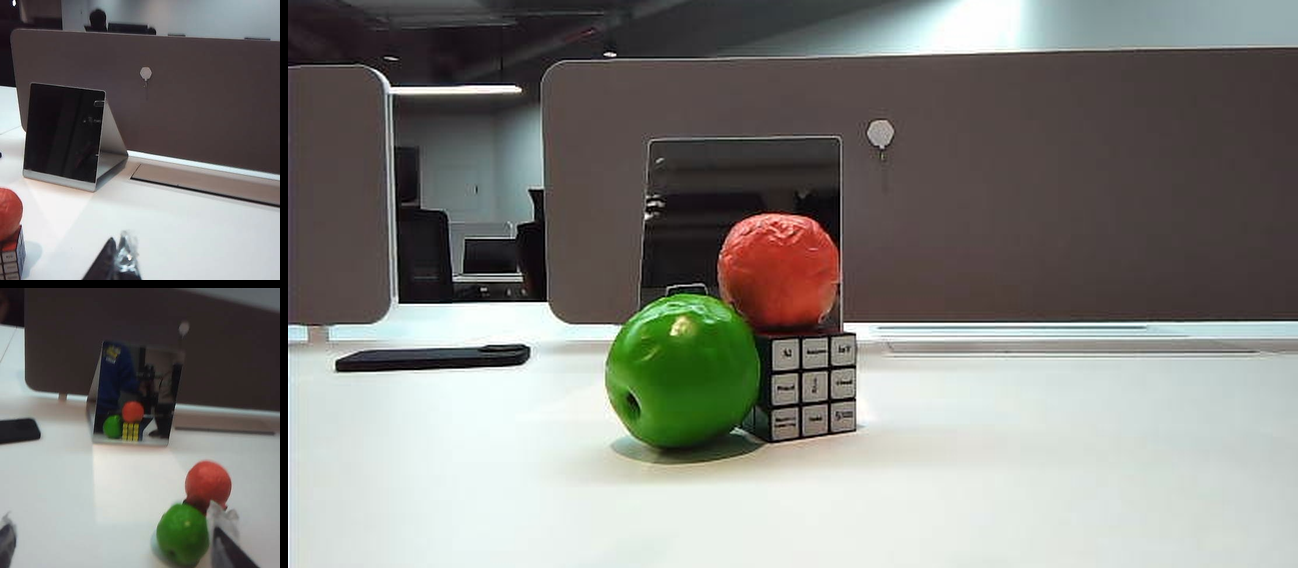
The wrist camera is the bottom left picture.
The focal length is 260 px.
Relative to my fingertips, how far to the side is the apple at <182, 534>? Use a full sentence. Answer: The left/right gap between the gripper fingers and the apple at <182, 534> measures 7.3 centimeters right.
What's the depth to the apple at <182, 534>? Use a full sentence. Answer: The distance from the camera to the apple at <182, 534> comes out to 37.5 centimeters.
